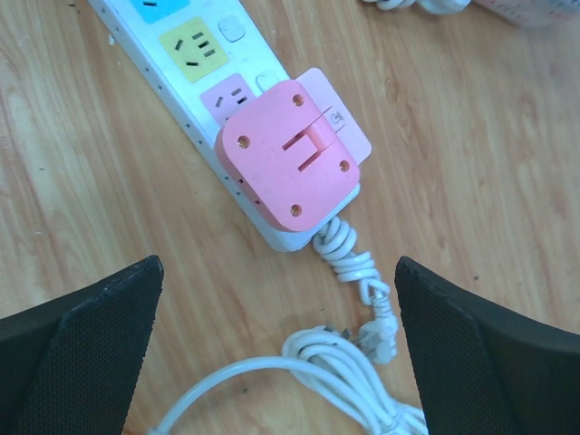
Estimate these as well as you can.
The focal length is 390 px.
- If the white power strip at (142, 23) were mistakenly moved to exactly where the pink plug is, would it shift to the right or left?
- Right.
- Compared with the pink plug, does the white power strip have more room between it and the photo's top edge?
- No.
- To bring the white power strip within the gripper's grasp, should the gripper travel toward the camera image's right side?
- No.
